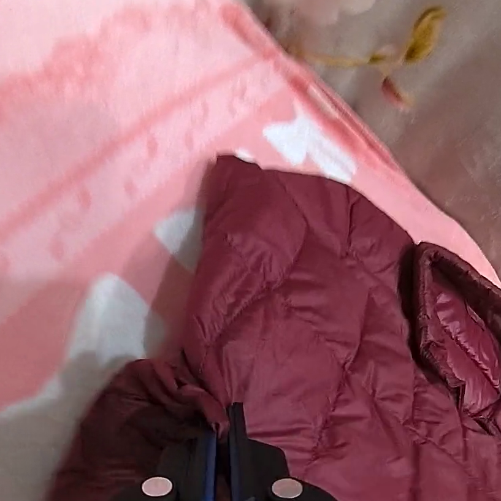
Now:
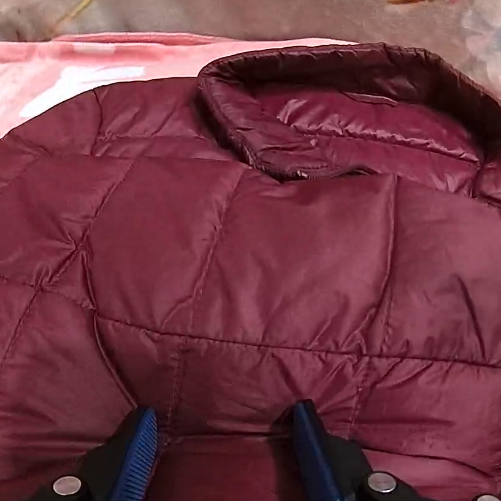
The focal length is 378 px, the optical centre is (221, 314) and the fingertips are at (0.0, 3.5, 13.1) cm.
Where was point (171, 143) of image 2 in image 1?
[386, 294]
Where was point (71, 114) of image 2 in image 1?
[331, 203]
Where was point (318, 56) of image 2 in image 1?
[481, 286]
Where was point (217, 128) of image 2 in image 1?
[410, 299]
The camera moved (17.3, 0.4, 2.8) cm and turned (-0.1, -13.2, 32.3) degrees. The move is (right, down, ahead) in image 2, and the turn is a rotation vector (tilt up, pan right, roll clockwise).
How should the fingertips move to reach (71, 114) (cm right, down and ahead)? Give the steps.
Same point in image 1: (331, 203)
Lens distortion: too large to triangulate
Depth by eye ~ 20.8 cm
Right of the camera ~ -9.8 cm
Down from the camera ~ -13.1 cm
Offset = (right, down, depth) - fingertips = (-9.8, -13.1, 20.8) - (0.0, 3.5, 13.1) = (-9.8, -16.6, 7.7) cm
Would closing now pinch that exact spot? no
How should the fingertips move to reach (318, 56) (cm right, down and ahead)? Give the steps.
Same point in image 1: (481, 286)
Lens distortion: too large to triangulate
Depth by eye ~ 19.5 cm
Right of the camera ~ 6.2 cm
Down from the camera ~ -16.6 cm
Offset = (right, down, depth) - fingertips = (6.2, -16.6, 19.5) - (0.0, 3.5, 13.1) = (6.2, -20.1, 6.4) cm
Would closing now pinch that exact spot? no
